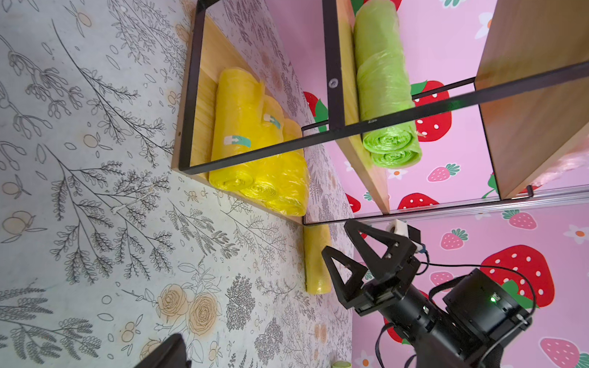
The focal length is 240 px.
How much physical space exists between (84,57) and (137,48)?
0.052m

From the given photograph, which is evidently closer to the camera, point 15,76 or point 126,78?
point 15,76

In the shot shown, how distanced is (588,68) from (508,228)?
0.840 metres

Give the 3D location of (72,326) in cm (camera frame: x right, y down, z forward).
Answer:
(-14.3, 8.7, 15.8)

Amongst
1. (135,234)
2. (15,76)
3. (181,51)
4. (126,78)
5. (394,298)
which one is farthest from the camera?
(181,51)

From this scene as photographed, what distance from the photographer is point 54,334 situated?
15.0cm

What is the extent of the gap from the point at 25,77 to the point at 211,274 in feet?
0.654

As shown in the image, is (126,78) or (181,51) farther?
(181,51)

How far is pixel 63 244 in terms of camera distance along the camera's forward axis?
0.537ft

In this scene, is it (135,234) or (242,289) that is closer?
(135,234)

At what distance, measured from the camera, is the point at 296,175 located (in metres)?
0.361

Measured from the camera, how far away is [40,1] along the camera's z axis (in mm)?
184

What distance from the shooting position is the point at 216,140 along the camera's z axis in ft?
0.885

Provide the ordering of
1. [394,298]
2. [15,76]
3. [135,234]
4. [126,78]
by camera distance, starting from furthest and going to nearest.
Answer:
[394,298]
[126,78]
[135,234]
[15,76]

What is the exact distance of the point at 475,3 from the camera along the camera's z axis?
0.475m

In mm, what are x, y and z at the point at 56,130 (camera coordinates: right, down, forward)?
(-159, -33, 175)

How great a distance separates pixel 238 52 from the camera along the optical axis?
0.386 metres

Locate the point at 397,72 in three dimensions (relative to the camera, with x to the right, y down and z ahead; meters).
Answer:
(0.095, -0.095, 0.228)

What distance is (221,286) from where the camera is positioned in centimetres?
27.4

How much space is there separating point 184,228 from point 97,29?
16.8cm

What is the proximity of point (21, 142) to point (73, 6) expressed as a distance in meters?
0.109

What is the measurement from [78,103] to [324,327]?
51.6cm

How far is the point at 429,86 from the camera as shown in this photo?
58.8 centimetres
